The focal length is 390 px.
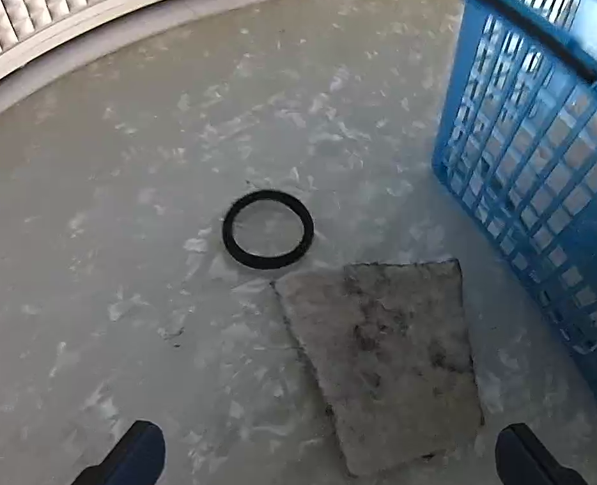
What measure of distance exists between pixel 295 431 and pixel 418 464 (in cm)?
5.8

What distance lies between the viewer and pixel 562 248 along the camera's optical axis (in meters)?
0.155

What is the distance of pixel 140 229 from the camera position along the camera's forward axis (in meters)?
0.207

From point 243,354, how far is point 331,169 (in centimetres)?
11.9

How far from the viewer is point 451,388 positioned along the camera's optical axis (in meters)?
0.163

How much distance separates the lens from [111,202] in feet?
0.713

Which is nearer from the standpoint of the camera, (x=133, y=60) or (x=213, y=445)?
(x=213, y=445)

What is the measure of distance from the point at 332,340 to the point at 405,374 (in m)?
0.038

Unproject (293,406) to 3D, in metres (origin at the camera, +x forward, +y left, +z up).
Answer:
(0.160, 0.003, -0.071)

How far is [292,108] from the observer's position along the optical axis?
0.849 ft

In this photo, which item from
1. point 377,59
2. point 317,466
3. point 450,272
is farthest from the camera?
point 377,59

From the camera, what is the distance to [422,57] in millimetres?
305

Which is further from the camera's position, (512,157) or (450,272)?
(450,272)

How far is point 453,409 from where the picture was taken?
15.8 cm

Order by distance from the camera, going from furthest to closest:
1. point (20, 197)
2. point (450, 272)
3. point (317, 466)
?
point (20, 197) → point (450, 272) → point (317, 466)

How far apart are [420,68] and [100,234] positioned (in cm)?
27.0

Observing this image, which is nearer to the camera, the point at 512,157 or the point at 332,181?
the point at 512,157

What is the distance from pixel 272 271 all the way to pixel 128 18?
1464 millimetres

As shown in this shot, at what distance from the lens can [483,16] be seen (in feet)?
0.438

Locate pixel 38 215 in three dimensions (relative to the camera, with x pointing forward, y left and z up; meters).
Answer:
(0.215, 0.169, 0.025)

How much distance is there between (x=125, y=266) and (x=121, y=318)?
30 mm

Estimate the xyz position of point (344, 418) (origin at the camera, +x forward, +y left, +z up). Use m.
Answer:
(0.157, -0.019, -0.076)

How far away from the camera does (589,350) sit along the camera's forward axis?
0.156m
